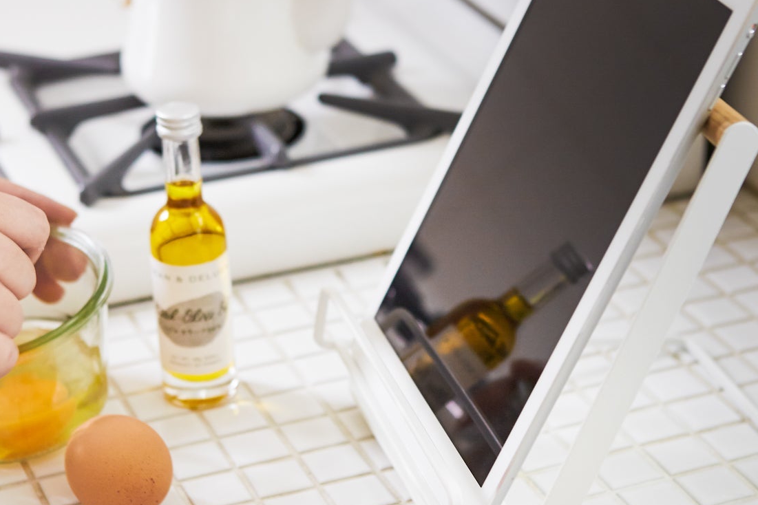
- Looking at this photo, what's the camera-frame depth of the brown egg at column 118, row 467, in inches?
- The brown egg at column 118, row 467 sits about 30.7 in away.
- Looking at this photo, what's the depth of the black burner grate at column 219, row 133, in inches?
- The black burner grate at column 219, row 133 sits about 40.0 in away.
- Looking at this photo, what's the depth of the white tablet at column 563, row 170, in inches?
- The white tablet at column 563, row 170 sits about 29.7 in away.
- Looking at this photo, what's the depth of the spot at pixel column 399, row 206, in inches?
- The spot at pixel column 399, row 206 sits about 38.8 in away.
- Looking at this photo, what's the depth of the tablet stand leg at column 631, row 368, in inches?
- The tablet stand leg at column 631, row 368 sits about 28.0 in away.
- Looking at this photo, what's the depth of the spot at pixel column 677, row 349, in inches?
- The spot at pixel column 677, row 349 sits about 35.6 in away.
